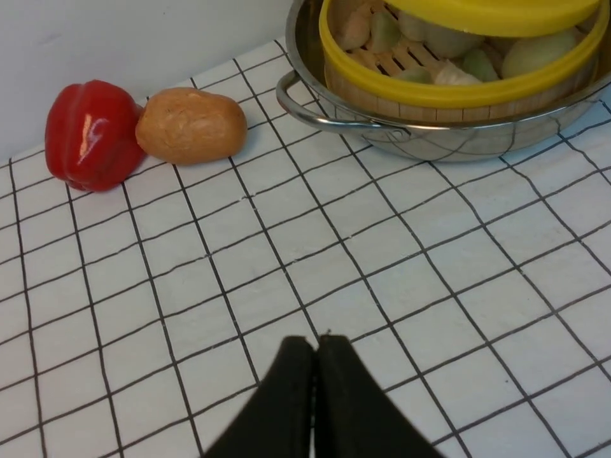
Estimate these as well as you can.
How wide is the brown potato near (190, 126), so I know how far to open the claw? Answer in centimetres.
I'd estimate 8.6cm.
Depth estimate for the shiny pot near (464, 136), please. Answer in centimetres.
Close to 39.7cm.
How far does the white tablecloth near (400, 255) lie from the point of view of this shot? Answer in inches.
Looks like 16.1in.
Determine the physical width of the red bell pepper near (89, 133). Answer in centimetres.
I'd say 7.3cm.
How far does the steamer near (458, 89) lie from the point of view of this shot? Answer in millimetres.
It's 392mm away.
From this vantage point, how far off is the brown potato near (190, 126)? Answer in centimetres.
Estimated at 45.7cm.
